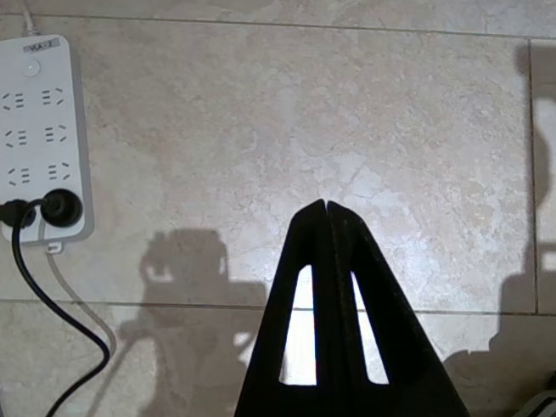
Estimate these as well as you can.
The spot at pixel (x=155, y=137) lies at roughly 636 mm from the camera.
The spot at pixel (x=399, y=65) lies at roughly 662 mm from the camera.
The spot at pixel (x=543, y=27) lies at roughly 678 mm from the camera.
